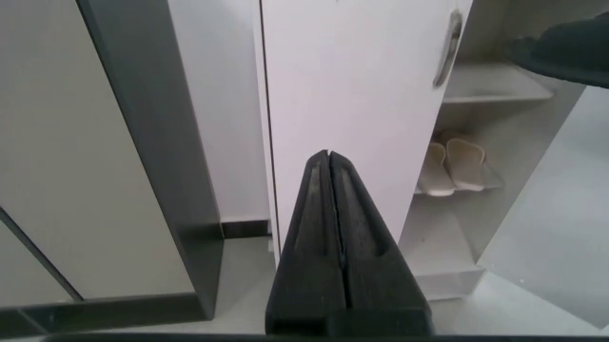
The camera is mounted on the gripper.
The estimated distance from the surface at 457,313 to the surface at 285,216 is 49.7 cm.
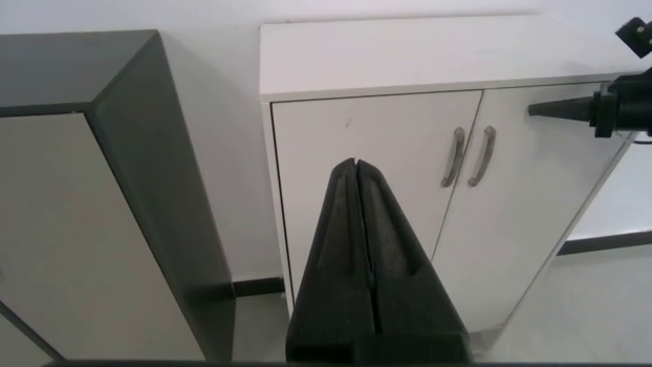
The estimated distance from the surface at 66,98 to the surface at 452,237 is 48.2 cm.
